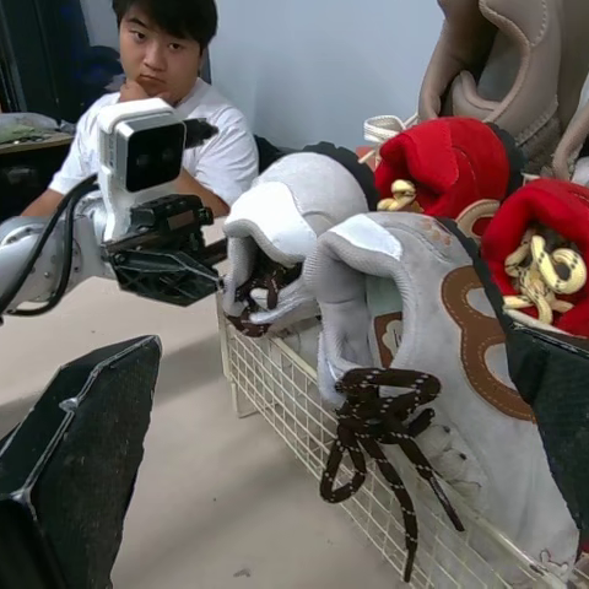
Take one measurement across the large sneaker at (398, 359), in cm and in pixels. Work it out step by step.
True size ≈ 12.2 cm
Endpoints: (352, 217), (453, 525)
Apparent size = sqrt((453 - 352)^2 + (525 - 217)^2) = 324 px
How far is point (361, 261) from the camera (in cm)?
17.3
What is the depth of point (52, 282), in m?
0.322
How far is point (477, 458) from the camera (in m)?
0.164
